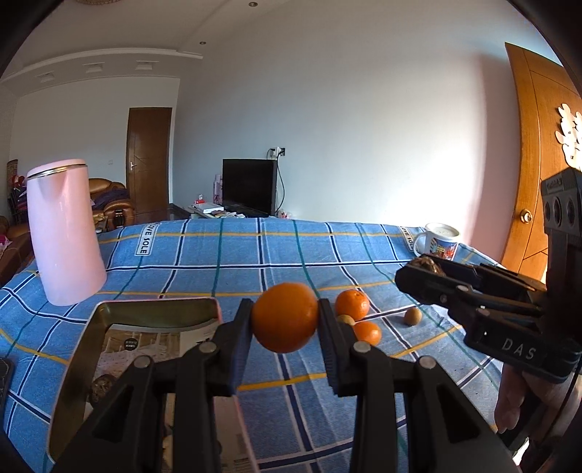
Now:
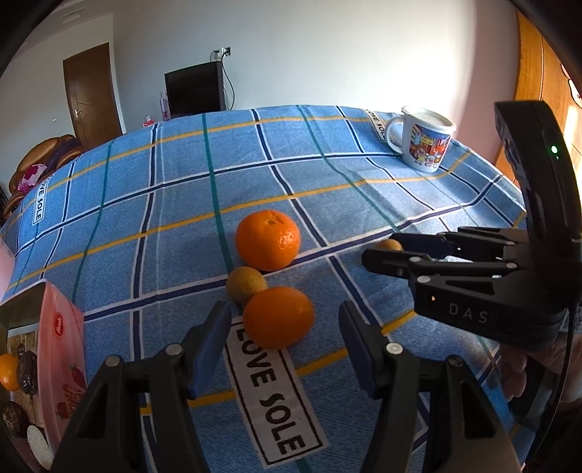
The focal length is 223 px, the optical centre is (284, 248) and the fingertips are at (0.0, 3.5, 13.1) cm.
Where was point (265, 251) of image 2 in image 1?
[355, 308]
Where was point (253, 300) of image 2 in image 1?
[354, 327]
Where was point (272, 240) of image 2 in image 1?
[359, 304]
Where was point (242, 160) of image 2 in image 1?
[322, 260]
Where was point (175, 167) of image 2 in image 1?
[277, 255]
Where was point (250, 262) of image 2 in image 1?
[348, 313]
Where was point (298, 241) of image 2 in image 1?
[367, 307]
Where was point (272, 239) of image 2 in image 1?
[359, 302]
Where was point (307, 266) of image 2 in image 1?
[371, 321]
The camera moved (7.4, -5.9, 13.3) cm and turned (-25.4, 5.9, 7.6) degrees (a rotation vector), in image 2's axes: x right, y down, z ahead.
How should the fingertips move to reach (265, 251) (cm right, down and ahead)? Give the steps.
In image 1: (355, 308)
Lens distortion: too large to triangulate
Depth by eye ≈ 14.4 cm
Right of the camera = (x - centre x) · depth / focal length = (265 - 284) · 14.4 / 223 = -1.2 cm
Down from the camera = (y - centre y) · depth / focal length = (251 - 248) · 14.4 / 223 = 0.2 cm
Offset = (right, down, depth) - fingertips = (-1.2, 0.2, 14.4) - (0.0, 3.5, 13.1) = (-1.2, -3.3, 1.3) cm
If I closed now, would that point be between the fingertips? no
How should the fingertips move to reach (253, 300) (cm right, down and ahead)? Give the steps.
In image 1: (354, 327)
Lens distortion: too large to triangulate
Depth by eye ≈ 11.5 cm
Right of the camera = (x - centre x) · depth / focal length = (253 - 284) · 11.5 / 223 = -1.6 cm
Down from the camera = (y - centre y) · depth / focal length = (300 - 248) · 11.5 / 223 = 2.7 cm
Offset = (right, down, depth) - fingertips = (-1.6, 2.7, 11.5) - (0.0, 3.5, 13.1) = (-1.6, -0.8, -1.6) cm
If I closed now, would that point be between the fingertips? maybe
